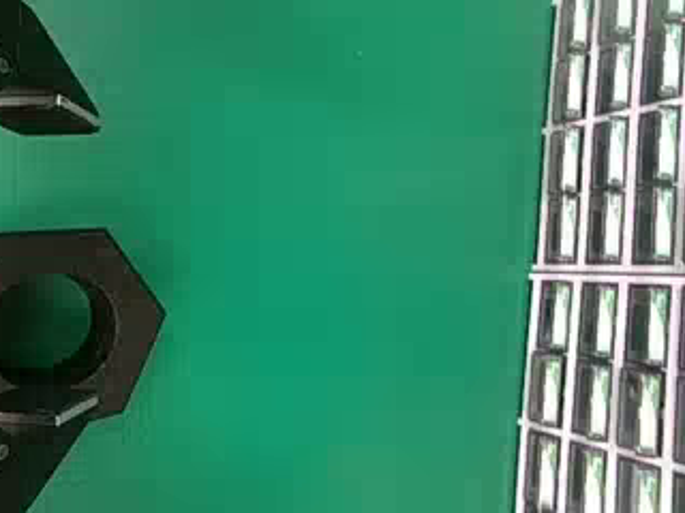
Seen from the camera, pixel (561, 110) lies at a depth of 53.6 cm.
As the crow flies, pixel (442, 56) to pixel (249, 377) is 33.0 cm.
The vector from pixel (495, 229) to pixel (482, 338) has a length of 11.2 cm.
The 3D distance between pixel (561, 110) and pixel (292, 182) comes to 37.1 cm.
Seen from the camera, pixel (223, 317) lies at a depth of 28.3 cm.
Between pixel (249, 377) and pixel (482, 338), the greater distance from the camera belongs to pixel (482, 338).
